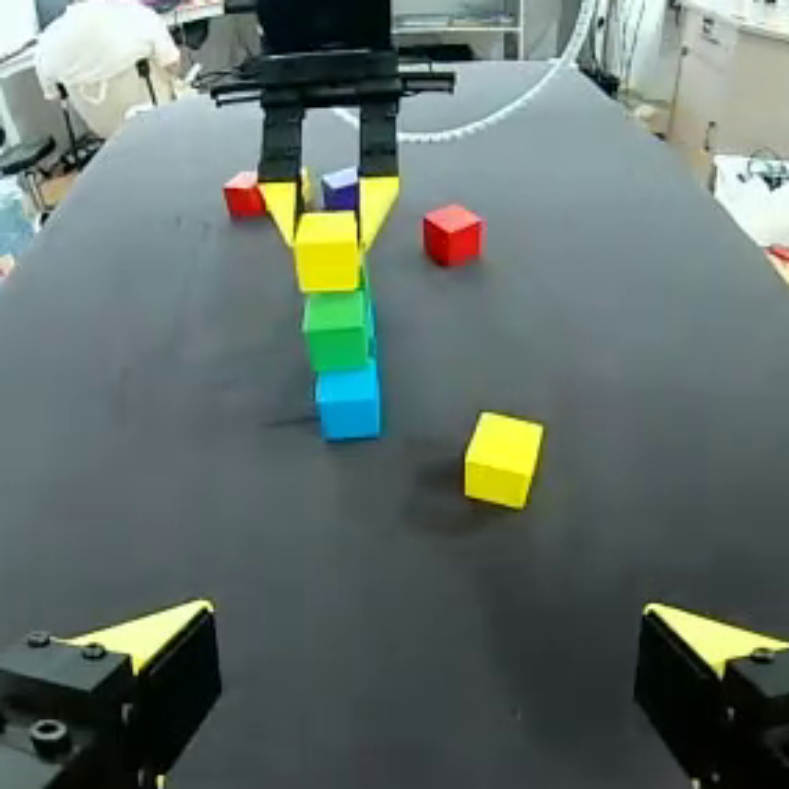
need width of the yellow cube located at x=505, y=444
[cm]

Approx. 3.3cm.

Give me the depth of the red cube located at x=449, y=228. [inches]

Approx. 15.6in.

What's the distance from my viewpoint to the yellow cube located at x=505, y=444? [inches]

Approx. 10.6in.

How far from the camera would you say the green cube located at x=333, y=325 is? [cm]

Approx. 28.5cm.

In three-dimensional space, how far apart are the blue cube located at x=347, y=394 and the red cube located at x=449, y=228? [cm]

Approx. 16.7cm.

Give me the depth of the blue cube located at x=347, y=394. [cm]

Approx. 29.3cm.

